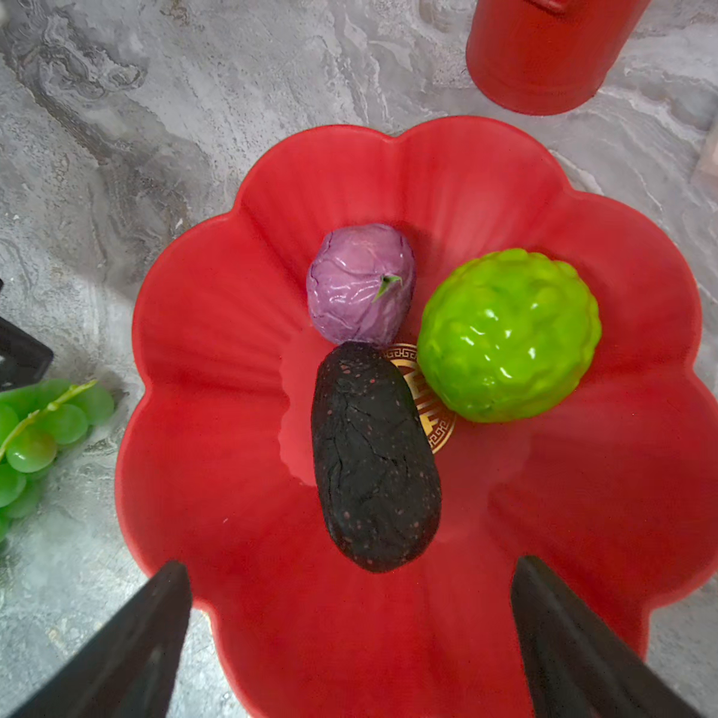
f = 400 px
Q: A person stands in front of the camera, facing it. Which of their hands, left or right, is nearer to the red flower-shaped fruit bowl near column 604, row 487?
A. left
B. right
A: A.
Q: If the photo were flipped upside down, which of the small purple ball near column 360, row 275 or the gold emblem would end up nearer the bottom edge?
A. the gold emblem
B. the small purple ball
A: B.
Q: Which side edge, left or right, could the bumpy lime-green ball near column 512, row 327 reach with the shorter sideways trip?
A. left
B. right
A: B.
Q: Counting the bumpy lime-green ball near column 512, row 327 and the small purple ball near column 360, row 275, how many lie further left in the image than the small purple ball near column 360, row 275: one or none?
A. one
B. none
A: B.
